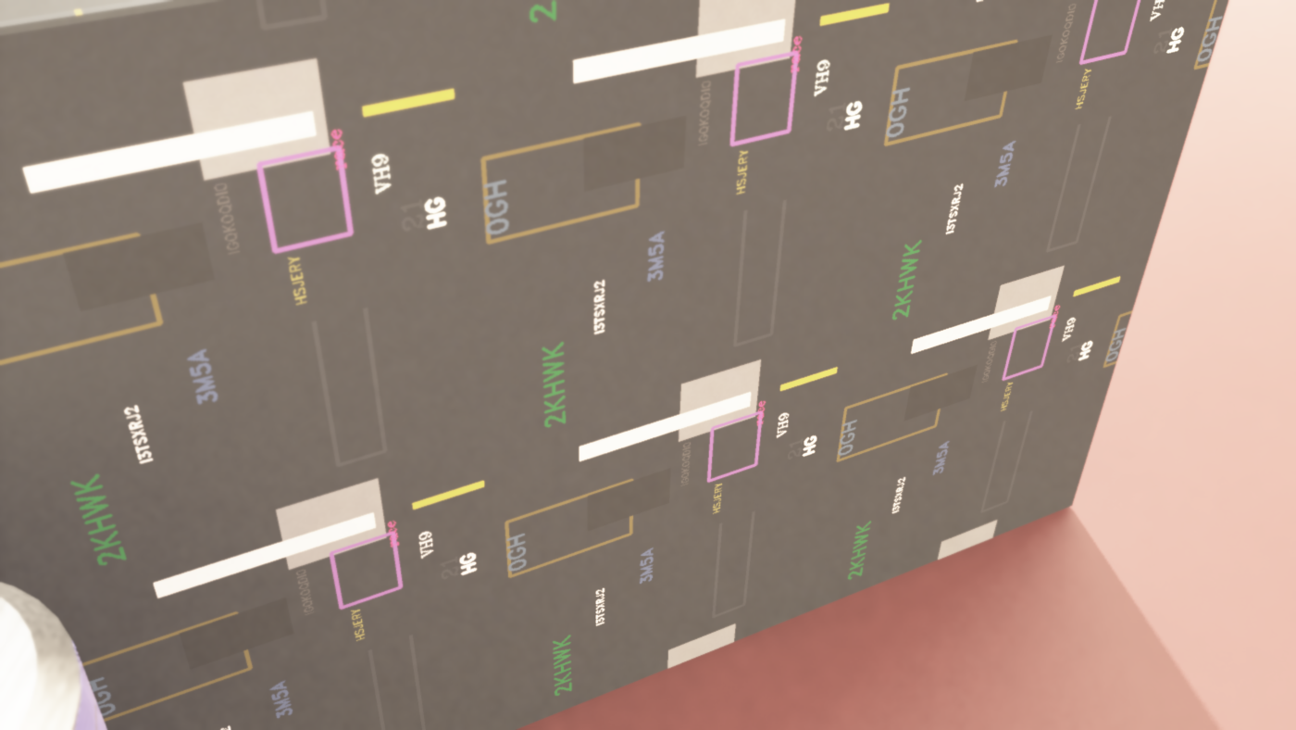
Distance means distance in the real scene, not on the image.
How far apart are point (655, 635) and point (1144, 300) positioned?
24.6cm

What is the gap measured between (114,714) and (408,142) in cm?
12.7

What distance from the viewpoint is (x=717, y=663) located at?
32.7 centimetres

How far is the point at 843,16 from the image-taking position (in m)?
0.23

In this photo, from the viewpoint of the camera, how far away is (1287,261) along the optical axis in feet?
1.58

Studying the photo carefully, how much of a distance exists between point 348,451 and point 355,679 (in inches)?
2.46

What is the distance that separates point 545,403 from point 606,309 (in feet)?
0.07

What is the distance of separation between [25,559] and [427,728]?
10.6 centimetres

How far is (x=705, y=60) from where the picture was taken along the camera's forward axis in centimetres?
22.4

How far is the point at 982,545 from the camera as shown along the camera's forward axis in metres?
0.36

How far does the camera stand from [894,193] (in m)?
0.27

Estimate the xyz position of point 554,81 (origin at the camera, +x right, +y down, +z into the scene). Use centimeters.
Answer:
(-1.5, -4.7, 21.2)

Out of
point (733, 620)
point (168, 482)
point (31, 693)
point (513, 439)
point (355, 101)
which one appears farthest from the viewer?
point (733, 620)

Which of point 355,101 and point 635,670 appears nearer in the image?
point 355,101

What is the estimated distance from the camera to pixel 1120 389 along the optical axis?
0.42 metres

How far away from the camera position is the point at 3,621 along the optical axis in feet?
0.53

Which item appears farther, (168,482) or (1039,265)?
(1039,265)

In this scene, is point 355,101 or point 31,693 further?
point 355,101

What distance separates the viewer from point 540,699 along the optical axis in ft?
1.00

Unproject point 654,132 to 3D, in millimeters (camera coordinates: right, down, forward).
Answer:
(1, -41, 228)

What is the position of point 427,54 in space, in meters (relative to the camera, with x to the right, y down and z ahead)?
(-0.034, -0.048, 0.199)

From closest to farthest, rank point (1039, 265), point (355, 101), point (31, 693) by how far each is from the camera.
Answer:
point (31, 693) → point (355, 101) → point (1039, 265)

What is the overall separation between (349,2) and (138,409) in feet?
0.25
